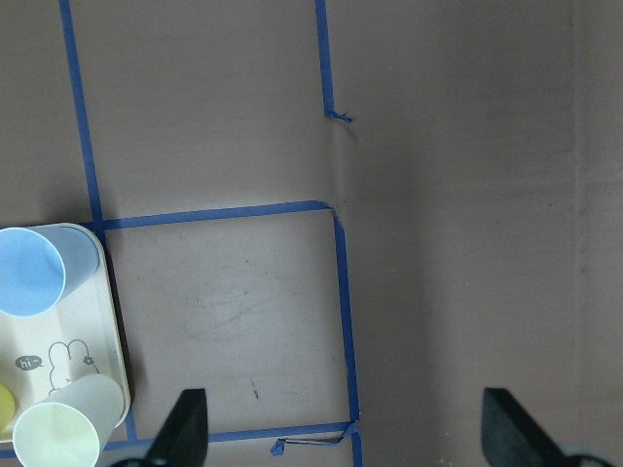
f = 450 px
The spot at pixel column 379, row 107 is at a depth of 43.8 centimetres.
The distance between the lens and the spot at pixel column 502, row 419 is 12.9 centimetres.
Along the camera's viewing axis, the spot at pixel column 356, row 149 is 44.3 centimetres out.
distance from the spot at pixel column 254, row 176 to the spot at pixel column 309, row 341 is roughly 17.9 centimetres
The spot at pixel column 175, row 56 lies at roughly 43.1 centimetres from the camera.
Measured point to point, the spot at pixel column 356, row 149 and the spot at pixel column 419, row 148 are 6.1 centimetres apart.
